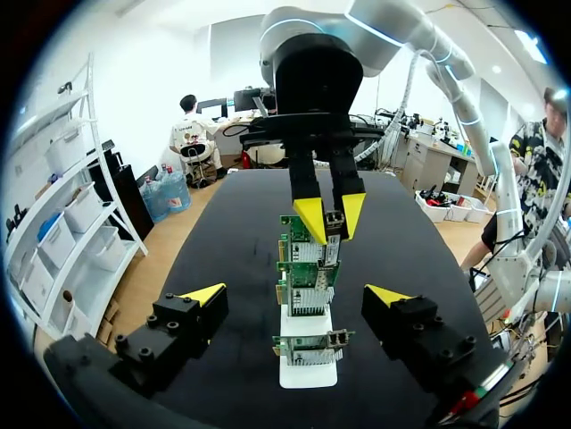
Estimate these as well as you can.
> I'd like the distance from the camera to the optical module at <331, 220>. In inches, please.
6.1 in.
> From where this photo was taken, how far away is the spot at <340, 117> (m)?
0.158 m.
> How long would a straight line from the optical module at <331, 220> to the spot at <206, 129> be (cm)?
227.6 cm.
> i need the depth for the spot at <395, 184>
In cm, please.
64.3 cm.
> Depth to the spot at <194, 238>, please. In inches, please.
16.4 in.
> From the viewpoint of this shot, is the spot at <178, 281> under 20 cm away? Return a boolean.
False
